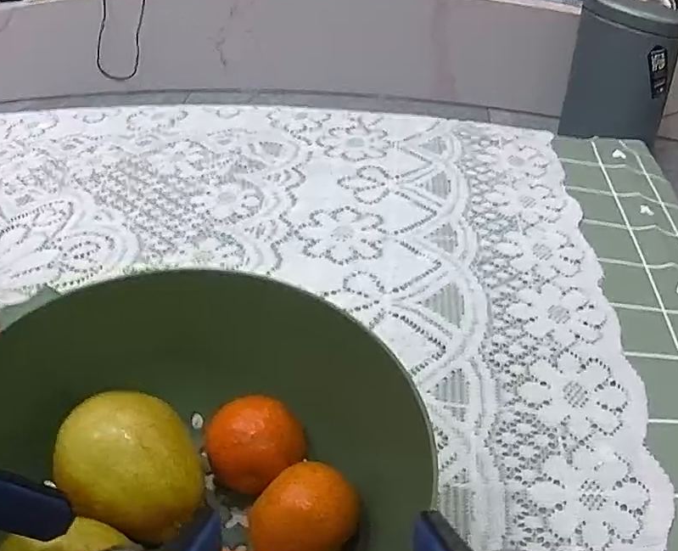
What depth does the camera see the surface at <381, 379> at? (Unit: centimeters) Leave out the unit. 24.3
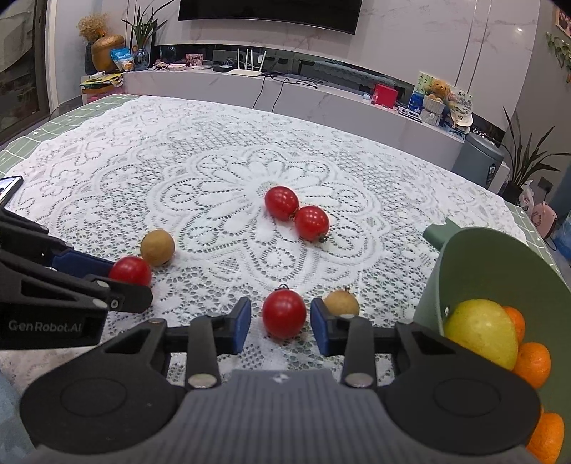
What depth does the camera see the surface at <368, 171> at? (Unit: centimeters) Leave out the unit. 37.1
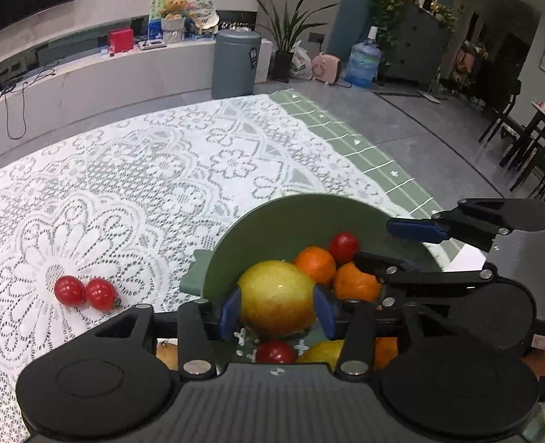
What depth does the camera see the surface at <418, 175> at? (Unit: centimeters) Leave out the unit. 126.7
